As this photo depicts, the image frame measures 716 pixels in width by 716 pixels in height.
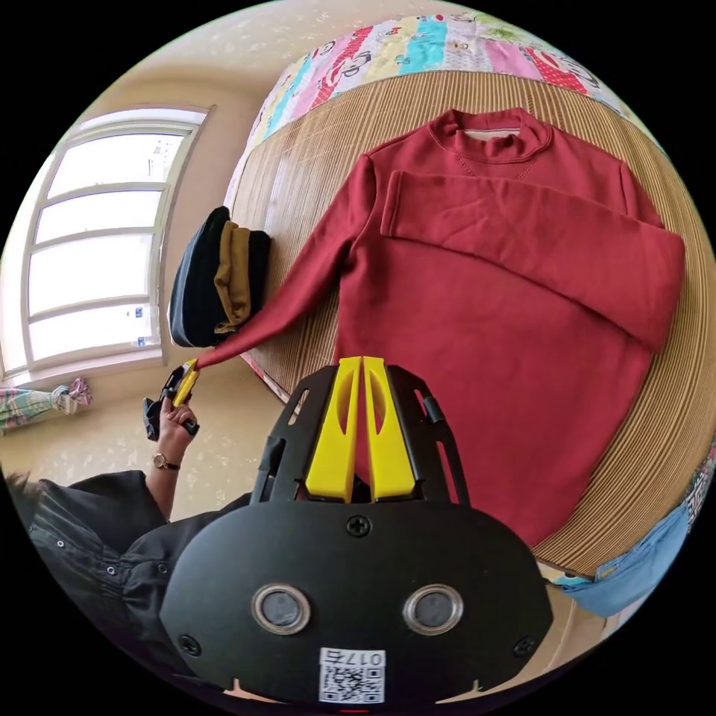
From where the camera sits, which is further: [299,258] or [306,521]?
[299,258]

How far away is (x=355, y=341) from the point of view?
364 millimetres

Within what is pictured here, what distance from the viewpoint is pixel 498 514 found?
0.749 ft

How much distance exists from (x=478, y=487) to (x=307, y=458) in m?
0.31

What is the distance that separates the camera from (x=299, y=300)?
42.1cm

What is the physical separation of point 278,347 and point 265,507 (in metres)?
0.56

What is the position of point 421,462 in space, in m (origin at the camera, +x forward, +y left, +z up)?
(0.066, -0.022, -0.033)

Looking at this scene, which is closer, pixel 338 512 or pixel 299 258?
pixel 338 512

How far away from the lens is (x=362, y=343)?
1.169 feet

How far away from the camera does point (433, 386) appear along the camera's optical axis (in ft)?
0.96

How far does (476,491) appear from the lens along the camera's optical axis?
256mm

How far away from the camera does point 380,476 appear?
6.3 centimetres

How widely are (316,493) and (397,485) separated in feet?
0.09

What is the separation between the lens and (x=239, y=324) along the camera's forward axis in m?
0.56

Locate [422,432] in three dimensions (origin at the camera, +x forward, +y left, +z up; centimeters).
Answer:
(7.6, -2.5, -2.6)

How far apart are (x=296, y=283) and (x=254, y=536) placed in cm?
47.0
